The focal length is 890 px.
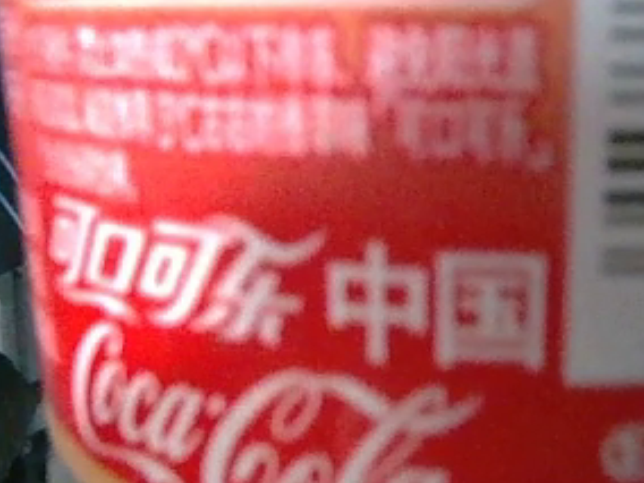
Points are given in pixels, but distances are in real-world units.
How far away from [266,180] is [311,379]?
12 mm

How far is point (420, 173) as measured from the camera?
4.9 centimetres

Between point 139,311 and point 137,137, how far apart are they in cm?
1.1

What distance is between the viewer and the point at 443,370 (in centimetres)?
5.1

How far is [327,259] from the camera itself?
0.169 ft

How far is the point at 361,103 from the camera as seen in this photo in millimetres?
49

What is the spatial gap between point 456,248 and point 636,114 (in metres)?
0.013

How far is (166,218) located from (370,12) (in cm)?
1.8

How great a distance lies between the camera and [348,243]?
0.051m

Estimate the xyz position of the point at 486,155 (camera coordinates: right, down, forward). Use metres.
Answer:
(0.009, -0.005, 0.049)

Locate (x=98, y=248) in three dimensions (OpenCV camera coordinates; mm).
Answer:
(-14, 0, 59)

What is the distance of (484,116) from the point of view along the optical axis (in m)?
0.048

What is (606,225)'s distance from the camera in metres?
0.049

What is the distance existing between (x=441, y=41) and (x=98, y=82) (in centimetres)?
2.2

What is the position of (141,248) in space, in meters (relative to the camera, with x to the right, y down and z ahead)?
(-0.011, 0.000, 0.057)

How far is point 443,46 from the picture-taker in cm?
4.8

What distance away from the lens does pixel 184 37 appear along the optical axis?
0.052m
